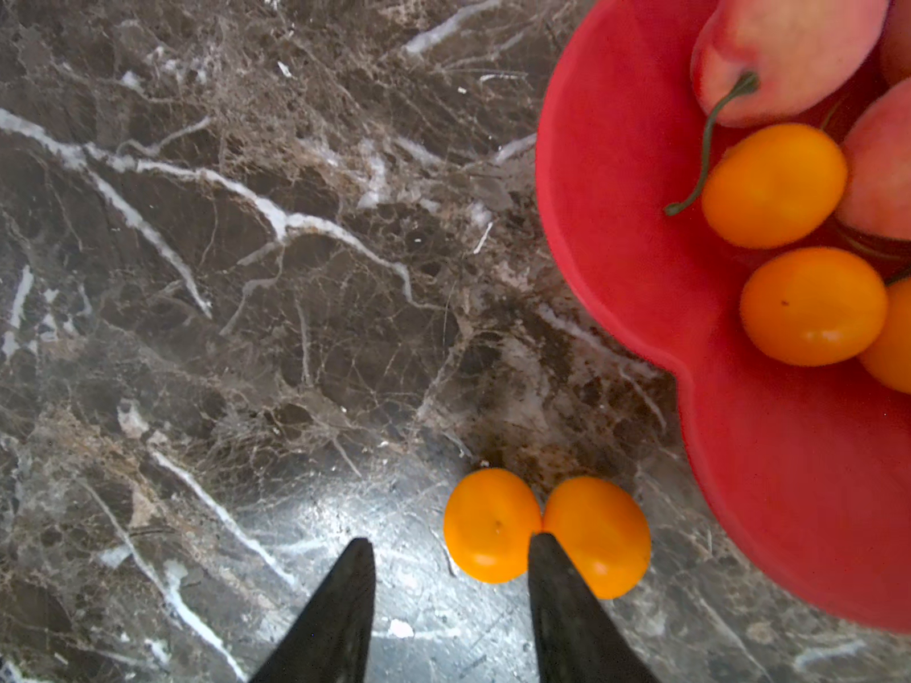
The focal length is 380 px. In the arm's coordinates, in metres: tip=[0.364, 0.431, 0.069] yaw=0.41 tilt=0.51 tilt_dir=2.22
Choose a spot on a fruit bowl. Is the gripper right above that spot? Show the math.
Fruit bowl: pixel (849, 475)
Where the gripper would land: (463, 515)
Error right in the image: about 0.107 m
Error up in the image: about 0.017 m
Image right, in the arm's axes = (cos(yaw), sin(yaw)) = (cos(0.41), sin(0.41)) = (0.917, 0.399)
Image up, in the arm's axes = (-sin(yaw), cos(yaw)) = (-0.399, 0.917)
Move = error right * image right + error up * image up = 0.107 * (0.917, 0.399) + 0.017 * (-0.399, 0.917) = (0.091, 0.058) m
Target = tip + move = (0.364, 0.431) + (0.091, 0.058) = (0.455, 0.489) m
Distance to move = sqrt(0.091^2 + 0.058^2) = 0.108 m
Lined up (within 0.02 m)? 0.108 >= 0.02, so no
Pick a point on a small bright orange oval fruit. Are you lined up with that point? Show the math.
Small bright orange oval fruit: pixel (773, 190)
Where the gripper would land: (463, 515)
Error right in the image: about 0.087 m
Error up in the image: about 0.091 m
Image right, in the arm's axes = (cos(yaw), sin(yaw)) = (cos(0.41), sin(0.41)) = (0.917, 0.399)
Image up, in the arm's axes = (-sin(yaw), cos(yaw)) = (-0.399, 0.917)
Move = error right * image right + error up * image up = 0.087 * (0.917, 0.399) + 0.091 * (-0.399, 0.917) = (0.043, 0.118) m
Target = tip + move = (0.364, 0.431) + (0.043, 0.118) = (0.407, 0.549) m
Distance to move = sqrt(0.043^2 + 0.118^2) = 0.126 m
Lined up (within 0.02 m)? 0.126 >= 0.02, so no
